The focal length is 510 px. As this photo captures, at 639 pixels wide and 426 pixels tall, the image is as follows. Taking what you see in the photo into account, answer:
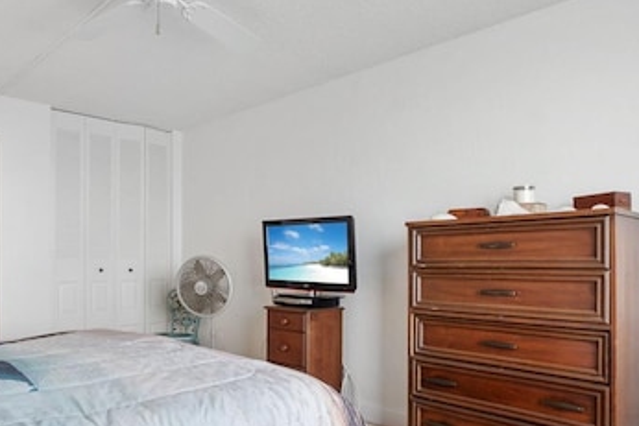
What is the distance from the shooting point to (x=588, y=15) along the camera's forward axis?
9.54 feet

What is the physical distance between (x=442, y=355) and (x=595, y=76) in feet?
5.27

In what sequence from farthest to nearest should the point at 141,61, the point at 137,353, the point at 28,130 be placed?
the point at 28,130 → the point at 141,61 → the point at 137,353

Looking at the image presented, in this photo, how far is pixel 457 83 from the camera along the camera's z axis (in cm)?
335

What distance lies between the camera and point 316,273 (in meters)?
3.57

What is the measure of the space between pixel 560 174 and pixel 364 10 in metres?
1.36

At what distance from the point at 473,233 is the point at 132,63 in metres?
2.51

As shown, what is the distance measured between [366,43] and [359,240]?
4.27ft

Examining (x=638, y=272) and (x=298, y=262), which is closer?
(x=638, y=272)

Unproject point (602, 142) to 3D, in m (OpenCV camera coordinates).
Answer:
(1.38, -0.33, 2.80)

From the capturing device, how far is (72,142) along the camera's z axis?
4523 millimetres

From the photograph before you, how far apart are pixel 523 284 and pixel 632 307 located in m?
0.44

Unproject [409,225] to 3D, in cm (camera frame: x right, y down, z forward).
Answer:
(47, 9, 288)

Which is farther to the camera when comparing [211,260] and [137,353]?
[211,260]

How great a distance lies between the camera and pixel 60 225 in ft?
14.3

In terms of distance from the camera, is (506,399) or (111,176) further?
(111,176)

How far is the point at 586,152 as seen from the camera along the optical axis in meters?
2.84

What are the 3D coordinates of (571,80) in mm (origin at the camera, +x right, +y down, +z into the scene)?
(1279, -666, 2930)

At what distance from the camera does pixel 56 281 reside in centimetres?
430

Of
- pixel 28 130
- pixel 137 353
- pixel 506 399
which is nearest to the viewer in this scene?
pixel 137 353

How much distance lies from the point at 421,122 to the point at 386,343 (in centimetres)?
149

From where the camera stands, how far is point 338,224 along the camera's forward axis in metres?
3.46

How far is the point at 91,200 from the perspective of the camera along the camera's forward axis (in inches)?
181
